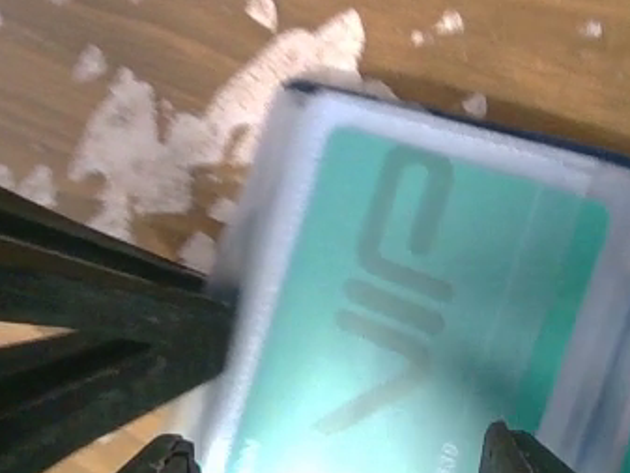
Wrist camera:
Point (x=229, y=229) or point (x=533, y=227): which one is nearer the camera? Point (x=533, y=227).
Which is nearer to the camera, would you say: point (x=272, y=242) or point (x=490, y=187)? Point (x=490, y=187).
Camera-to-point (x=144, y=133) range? 18.6 cm.
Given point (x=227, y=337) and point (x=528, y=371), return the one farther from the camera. Point (x=227, y=337).
